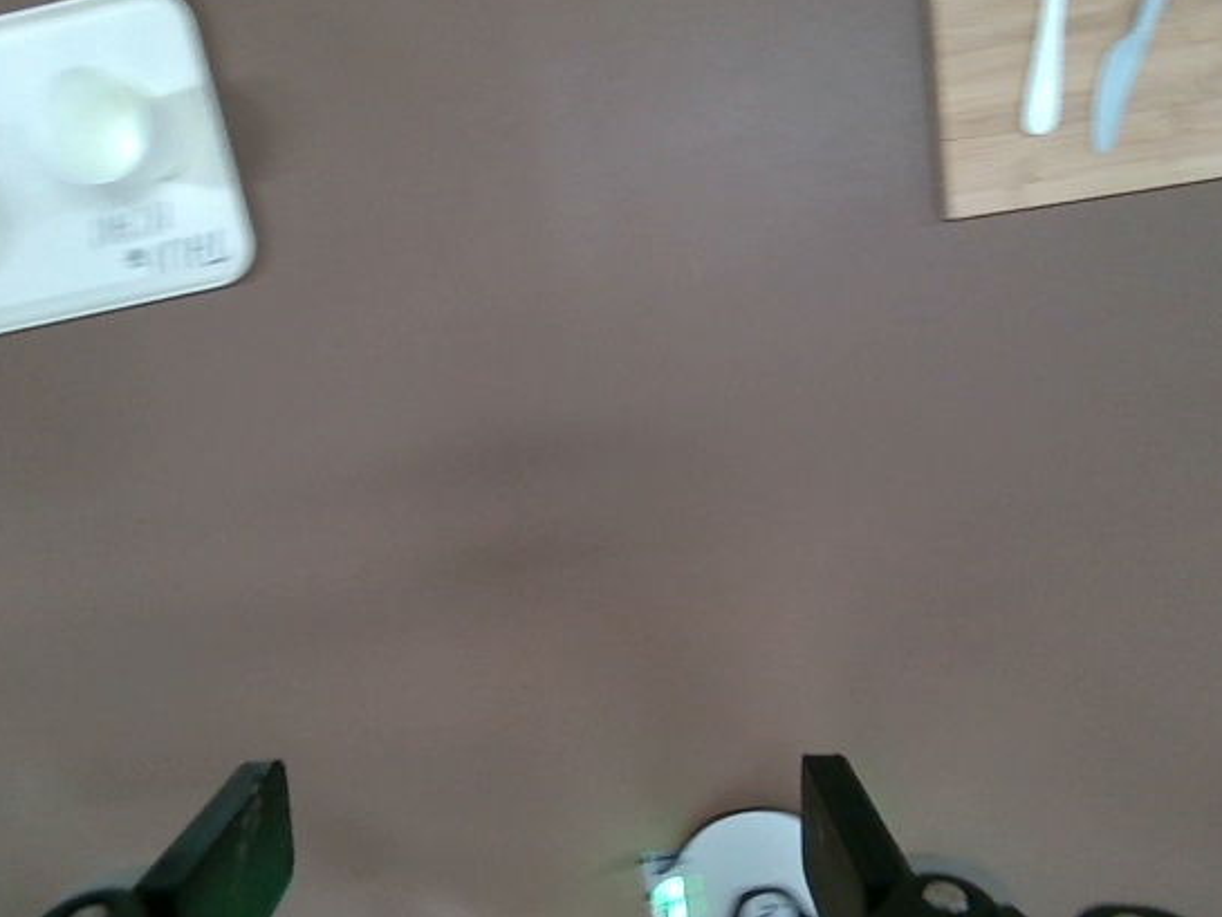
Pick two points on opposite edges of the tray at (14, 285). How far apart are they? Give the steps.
True size ≈ 22.4 cm
Opposite edges: (11, 14), (76, 317)
Size in the image = √((76 − 11)² + (317 − 14)²) = 310 px
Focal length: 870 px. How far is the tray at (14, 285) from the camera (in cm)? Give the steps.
Depth = focal length × true size ÷ size in the image = 870 × 22.4 ÷ 310 = 62.9 cm
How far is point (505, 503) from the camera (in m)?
0.715
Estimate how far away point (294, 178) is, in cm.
66.3
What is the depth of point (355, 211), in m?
0.667
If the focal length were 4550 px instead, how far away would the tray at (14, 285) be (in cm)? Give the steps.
Depth = focal length × true size ÷ size in the image = 4550 × 22.4 ÷ 310 = 328.8 cm
